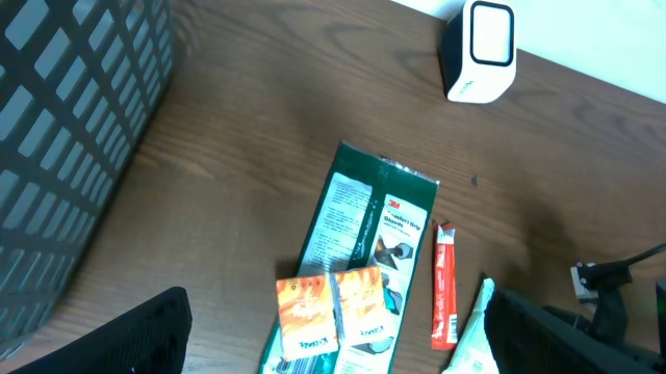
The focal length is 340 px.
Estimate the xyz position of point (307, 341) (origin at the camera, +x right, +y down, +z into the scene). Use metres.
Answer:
(-0.028, 0.148, 0.325)

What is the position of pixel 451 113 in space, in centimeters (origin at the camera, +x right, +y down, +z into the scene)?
(17.0, -11.0, 49.9)

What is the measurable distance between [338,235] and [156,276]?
0.196 meters

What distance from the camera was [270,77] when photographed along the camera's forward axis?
0.440 metres

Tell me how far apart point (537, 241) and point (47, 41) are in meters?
0.549

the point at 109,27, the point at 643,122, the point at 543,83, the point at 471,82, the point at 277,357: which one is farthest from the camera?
the point at 643,122

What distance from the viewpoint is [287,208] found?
1.300ft

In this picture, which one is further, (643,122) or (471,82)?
(643,122)

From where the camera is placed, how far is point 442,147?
18.84 inches

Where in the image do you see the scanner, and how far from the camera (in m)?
(479,51), 0.456 m

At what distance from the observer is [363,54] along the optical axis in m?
0.489

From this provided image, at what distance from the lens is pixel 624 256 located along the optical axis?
509 millimetres

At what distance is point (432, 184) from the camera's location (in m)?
0.451

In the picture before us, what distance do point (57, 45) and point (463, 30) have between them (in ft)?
1.452

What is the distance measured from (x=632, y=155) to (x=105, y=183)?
2.545ft

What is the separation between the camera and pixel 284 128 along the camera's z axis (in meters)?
0.424

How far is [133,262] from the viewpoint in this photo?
34.0 cm

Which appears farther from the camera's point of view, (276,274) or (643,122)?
(643,122)
